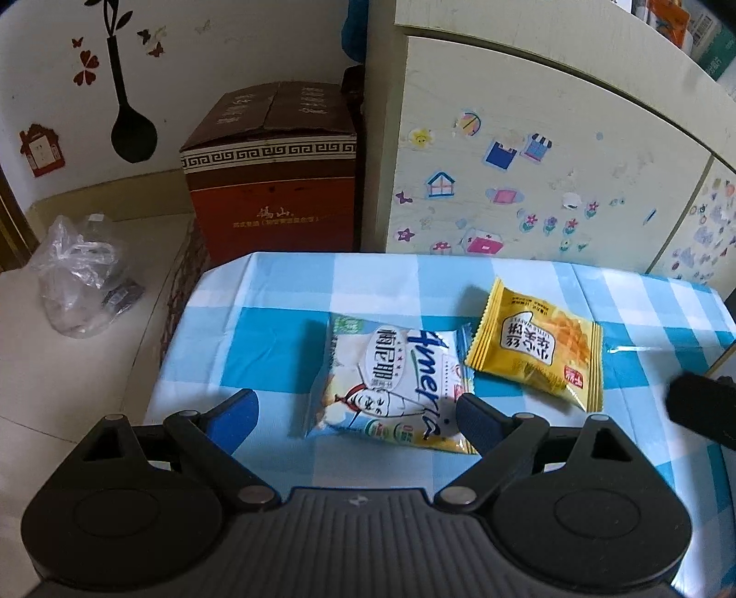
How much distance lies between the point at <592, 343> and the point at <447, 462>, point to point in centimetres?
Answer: Looks like 12.2 cm.
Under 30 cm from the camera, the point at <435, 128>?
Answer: yes
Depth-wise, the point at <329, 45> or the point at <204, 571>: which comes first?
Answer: The point at <204, 571>, I think.
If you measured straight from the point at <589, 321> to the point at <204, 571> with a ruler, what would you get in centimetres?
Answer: About 23.6 cm apart.
